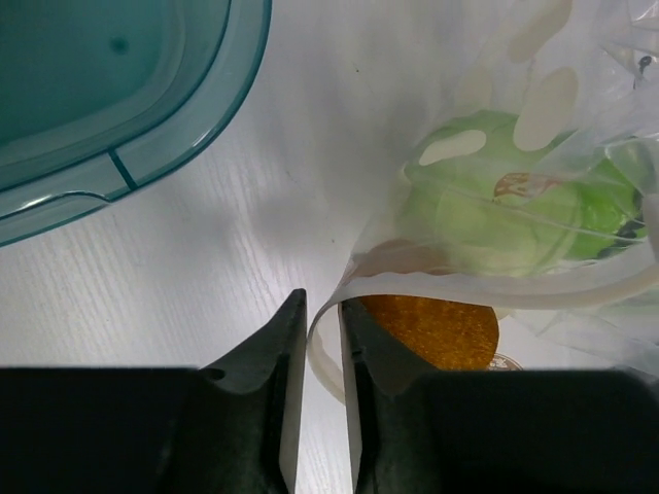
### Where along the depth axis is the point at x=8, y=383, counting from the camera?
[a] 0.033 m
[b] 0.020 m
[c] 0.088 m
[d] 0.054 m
a

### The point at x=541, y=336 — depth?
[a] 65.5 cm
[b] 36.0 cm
b

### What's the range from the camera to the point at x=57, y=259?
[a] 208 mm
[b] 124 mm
a

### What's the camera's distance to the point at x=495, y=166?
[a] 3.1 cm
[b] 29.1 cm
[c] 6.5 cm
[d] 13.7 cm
b

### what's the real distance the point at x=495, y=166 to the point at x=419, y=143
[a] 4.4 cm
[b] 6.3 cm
b

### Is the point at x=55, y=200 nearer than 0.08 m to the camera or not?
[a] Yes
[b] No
b

